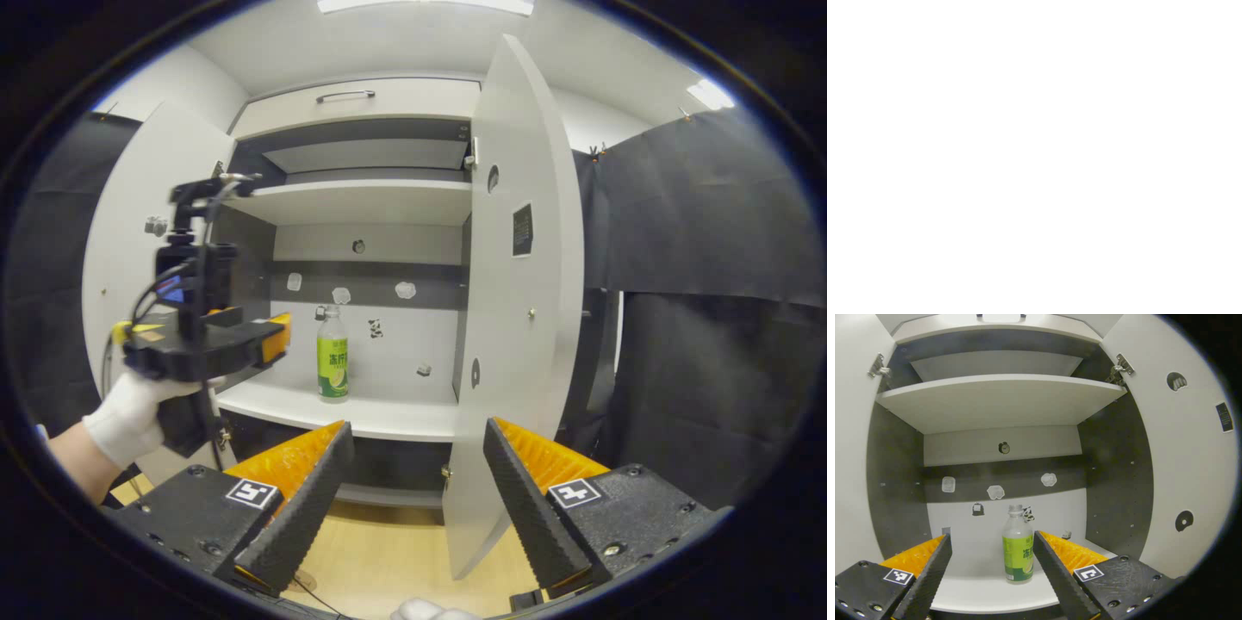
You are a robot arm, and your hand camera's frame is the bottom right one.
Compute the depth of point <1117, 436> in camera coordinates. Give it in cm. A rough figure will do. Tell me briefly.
The z-distance from the camera to point <1117, 436> is 36 cm.
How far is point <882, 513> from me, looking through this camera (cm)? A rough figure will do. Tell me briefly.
From where the picture was taken, point <882, 513> is about 16 cm away.
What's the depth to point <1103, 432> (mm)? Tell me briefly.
In this image, the depth of point <1103, 432> is roughly 410 mm.
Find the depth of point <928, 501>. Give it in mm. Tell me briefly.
The distance between the lens and point <928, 501> is 381 mm.
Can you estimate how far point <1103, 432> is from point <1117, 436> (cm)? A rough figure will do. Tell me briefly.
In the real scene, point <1117, 436> and point <1103, 432> are separated by 5 cm, point to point.
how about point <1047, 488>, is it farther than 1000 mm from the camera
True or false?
False.
